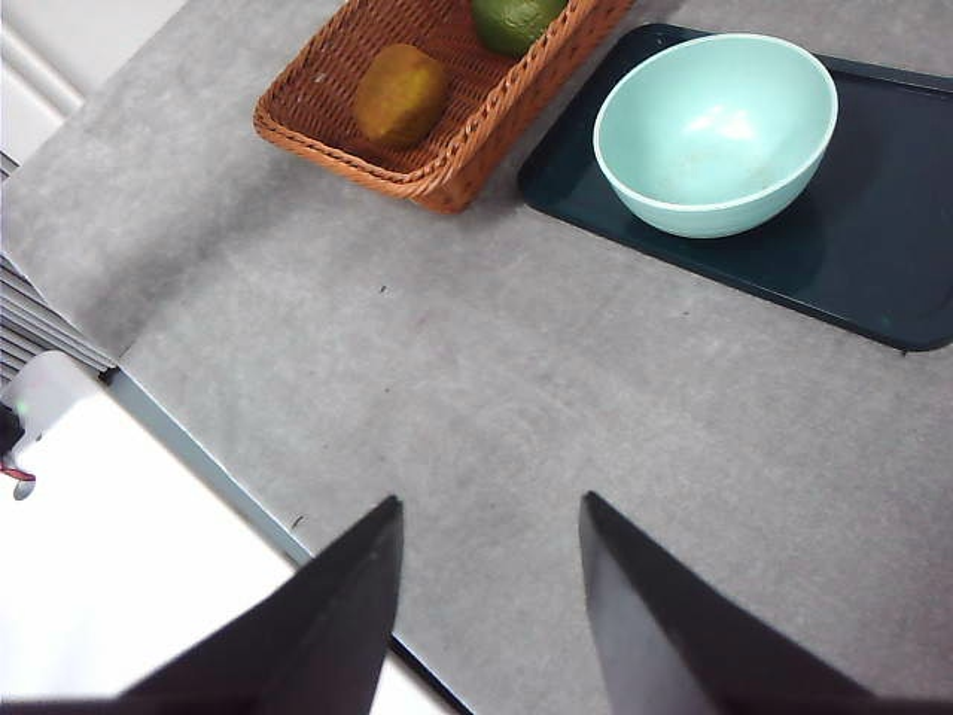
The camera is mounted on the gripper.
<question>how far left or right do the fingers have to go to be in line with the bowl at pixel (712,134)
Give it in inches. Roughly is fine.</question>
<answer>The horizontal offset in the image from the tool tip to the bowl is 5 inches right.</answer>
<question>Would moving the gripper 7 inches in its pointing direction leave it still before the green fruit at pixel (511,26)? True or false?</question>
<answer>true</answer>
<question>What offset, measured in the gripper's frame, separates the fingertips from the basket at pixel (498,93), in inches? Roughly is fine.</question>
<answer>The arm brings its fingertips to the basket by translating the gripper 0 inches right, 3 inches up and 13 inches forward.</answer>
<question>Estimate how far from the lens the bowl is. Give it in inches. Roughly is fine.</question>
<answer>The distance from the camera to the bowl is 16 inches.</answer>
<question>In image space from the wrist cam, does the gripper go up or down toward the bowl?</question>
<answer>For the jaws to point directly at the bowl, the camera frame direction is up.</answer>
